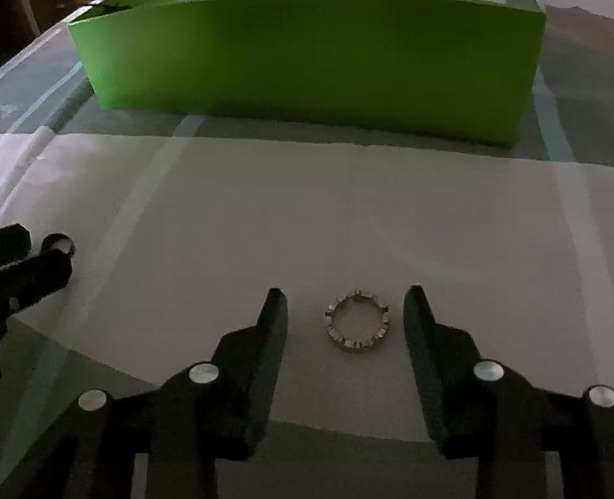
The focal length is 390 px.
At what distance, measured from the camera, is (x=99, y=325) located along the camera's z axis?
14.5cm

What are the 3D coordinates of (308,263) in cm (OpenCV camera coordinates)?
(0.1, 0.5, 15.2)

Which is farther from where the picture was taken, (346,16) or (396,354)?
(346,16)

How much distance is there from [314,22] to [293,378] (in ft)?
0.474

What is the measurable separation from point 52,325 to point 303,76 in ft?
0.551

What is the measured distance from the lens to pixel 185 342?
0.138 metres

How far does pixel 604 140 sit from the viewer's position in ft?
0.555

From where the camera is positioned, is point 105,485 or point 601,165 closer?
point 105,485

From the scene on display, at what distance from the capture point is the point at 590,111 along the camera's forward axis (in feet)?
0.608

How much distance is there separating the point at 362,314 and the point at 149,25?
18.3 centimetres

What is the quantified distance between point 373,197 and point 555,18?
309 mm

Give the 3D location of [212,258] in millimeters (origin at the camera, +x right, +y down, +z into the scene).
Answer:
(-39, 4, 159)

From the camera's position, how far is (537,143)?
0.572ft

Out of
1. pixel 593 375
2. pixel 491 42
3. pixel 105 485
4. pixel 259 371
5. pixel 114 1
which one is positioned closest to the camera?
pixel 105 485

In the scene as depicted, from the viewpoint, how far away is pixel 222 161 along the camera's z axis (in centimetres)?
19.5

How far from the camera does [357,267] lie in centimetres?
14.7

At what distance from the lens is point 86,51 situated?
0.205 metres

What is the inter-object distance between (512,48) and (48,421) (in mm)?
244

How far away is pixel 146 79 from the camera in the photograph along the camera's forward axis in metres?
0.211

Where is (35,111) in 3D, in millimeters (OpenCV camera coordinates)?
(-253, -114, 280)

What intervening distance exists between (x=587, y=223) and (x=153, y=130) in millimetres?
243

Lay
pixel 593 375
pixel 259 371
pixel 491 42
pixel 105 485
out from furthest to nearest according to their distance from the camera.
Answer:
pixel 491 42
pixel 593 375
pixel 259 371
pixel 105 485

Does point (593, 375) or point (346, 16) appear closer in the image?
point (593, 375)
